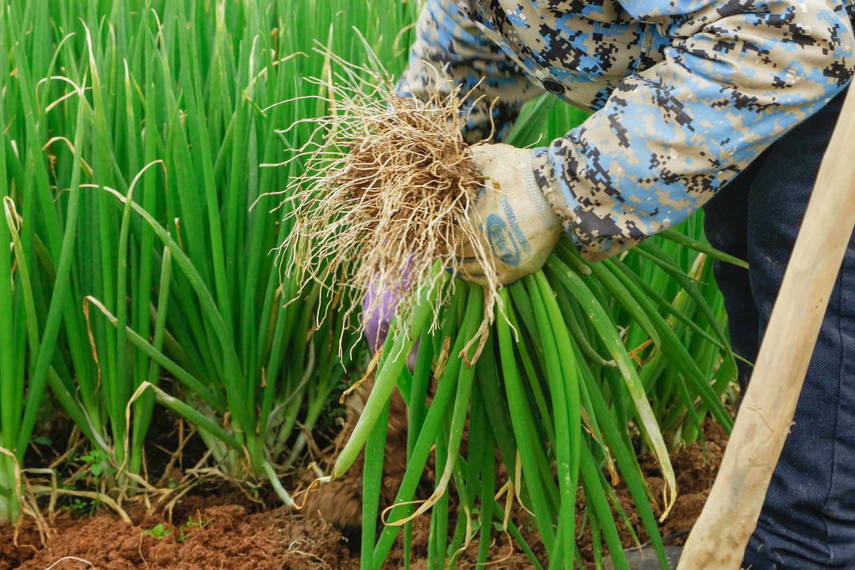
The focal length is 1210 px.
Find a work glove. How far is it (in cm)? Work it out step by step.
Pixel: (510, 217)
Edges: (508, 145), (510, 282)
Span in pixels = √((510 − 508)² + (282 − 145)²) = 137 px
Actual span ≈ 11.5 cm
Depth = focal length × actual span / span in pixels = 1210 × 11.5 / 137 = 101.6 cm
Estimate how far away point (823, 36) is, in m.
0.890
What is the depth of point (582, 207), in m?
0.978
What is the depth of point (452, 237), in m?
1.029
